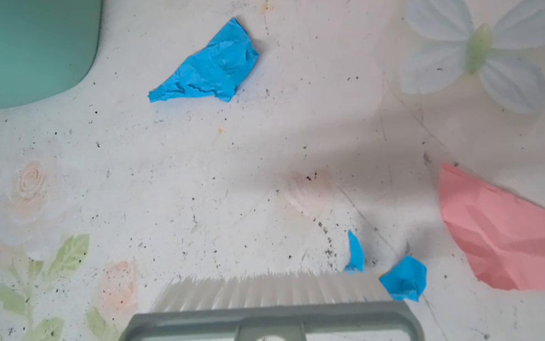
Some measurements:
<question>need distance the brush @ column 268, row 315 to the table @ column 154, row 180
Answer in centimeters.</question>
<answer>Around 22.0 centimeters</answer>
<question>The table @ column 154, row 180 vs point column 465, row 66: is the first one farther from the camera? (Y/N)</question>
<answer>Y</answer>
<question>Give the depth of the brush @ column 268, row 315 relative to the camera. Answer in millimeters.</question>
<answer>Around 113 millimeters</answer>
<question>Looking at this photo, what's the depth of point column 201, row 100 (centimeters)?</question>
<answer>Around 30.7 centimeters</answer>
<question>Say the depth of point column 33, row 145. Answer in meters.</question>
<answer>Around 0.370 meters</answer>
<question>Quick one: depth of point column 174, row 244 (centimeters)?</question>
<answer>Around 29.0 centimeters</answer>
